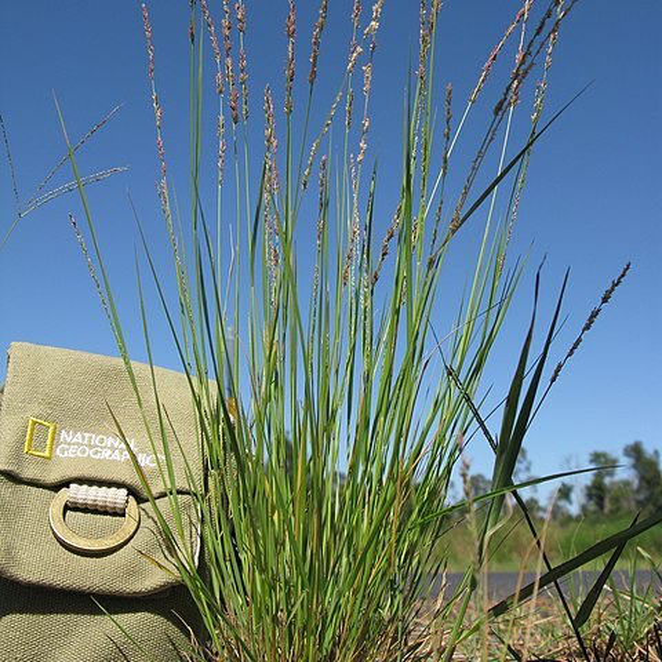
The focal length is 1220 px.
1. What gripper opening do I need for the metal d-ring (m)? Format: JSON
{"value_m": 0.041}
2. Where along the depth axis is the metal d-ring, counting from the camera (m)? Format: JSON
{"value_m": 0.577}
